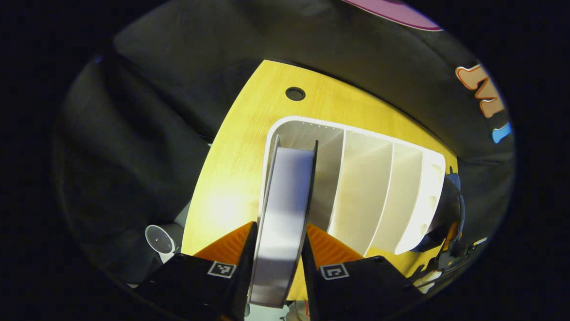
The camera is separated from the book seen at (282, 218) by 4.4 in.
The white bookshelf seen at (384, 199) appears at a camera distance of 7.3 in.
The spot at pixel (281, 97) appears at a camera distance of 15.7 in.
The scene depth at the yellow wooden table seen at (233, 179) is 12.3 in.
From the lens, the spot at pixel (164, 147) is about 17.7 in away.
Looking through the camera, the spot at pixel (256, 192) is about 12.3 in away.
